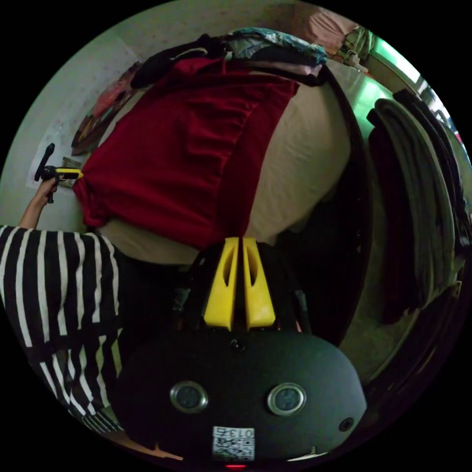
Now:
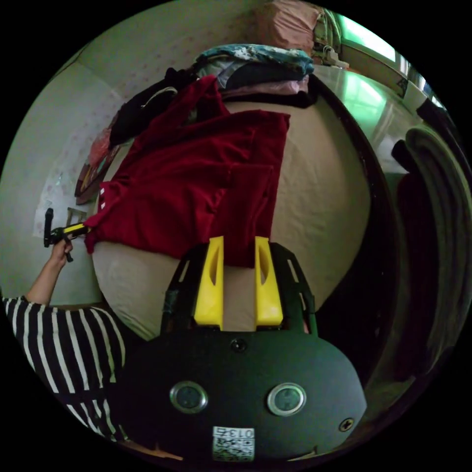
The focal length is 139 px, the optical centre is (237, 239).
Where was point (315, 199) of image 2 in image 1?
[306, 138]
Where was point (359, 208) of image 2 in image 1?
[340, 154]
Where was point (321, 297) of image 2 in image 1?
[307, 205]
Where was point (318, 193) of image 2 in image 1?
[309, 135]
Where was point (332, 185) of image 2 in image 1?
[321, 134]
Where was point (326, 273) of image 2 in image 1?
[311, 187]
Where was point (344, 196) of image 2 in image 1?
[329, 143]
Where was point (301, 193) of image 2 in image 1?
[296, 132]
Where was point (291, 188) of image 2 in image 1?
[289, 128]
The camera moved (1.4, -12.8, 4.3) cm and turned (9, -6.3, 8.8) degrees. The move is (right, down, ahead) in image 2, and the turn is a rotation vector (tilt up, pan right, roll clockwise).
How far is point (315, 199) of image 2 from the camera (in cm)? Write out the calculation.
Same point in image 1: (306, 138)
Lens distortion: too large to triangulate
Depth ≈ 19.0 cm
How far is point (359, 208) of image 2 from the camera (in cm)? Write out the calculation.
Same point in image 1: (340, 154)
Lens distortion: too large to triangulate
Depth ≈ 17.2 cm
